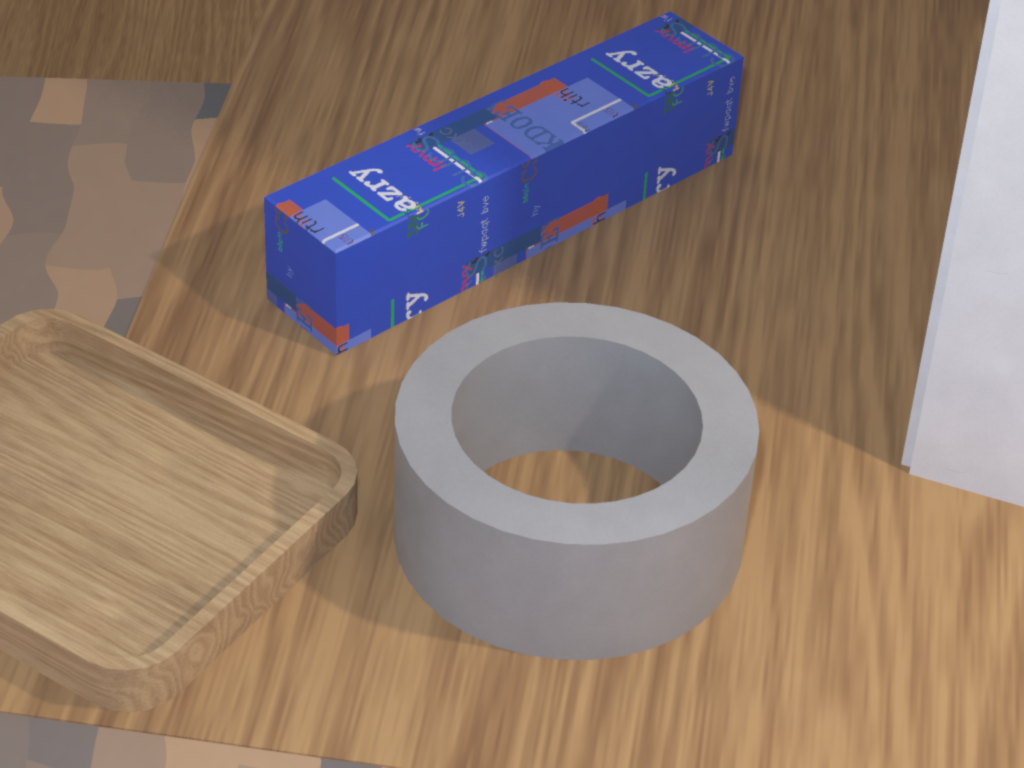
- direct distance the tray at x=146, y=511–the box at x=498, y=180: 17.1 centimetres
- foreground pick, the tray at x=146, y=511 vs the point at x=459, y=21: the tray at x=146, y=511
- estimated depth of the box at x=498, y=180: 85.5 centimetres
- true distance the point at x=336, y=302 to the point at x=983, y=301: 21.3 centimetres
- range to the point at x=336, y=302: 83.0 centimetres
